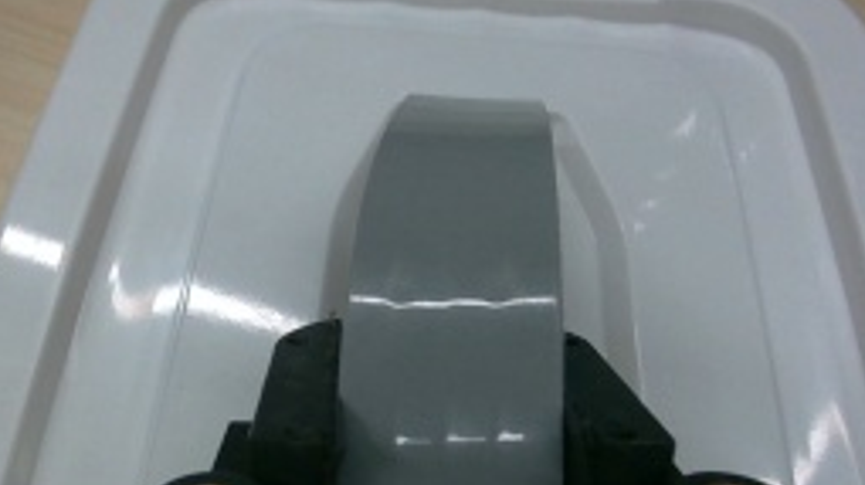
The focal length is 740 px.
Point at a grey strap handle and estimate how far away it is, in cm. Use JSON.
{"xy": [459, 215], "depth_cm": 8.6}
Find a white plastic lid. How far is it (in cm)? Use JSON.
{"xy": [154, 232], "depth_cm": 15.6}
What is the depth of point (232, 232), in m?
0.156
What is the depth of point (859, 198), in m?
0.153
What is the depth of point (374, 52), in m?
0.173
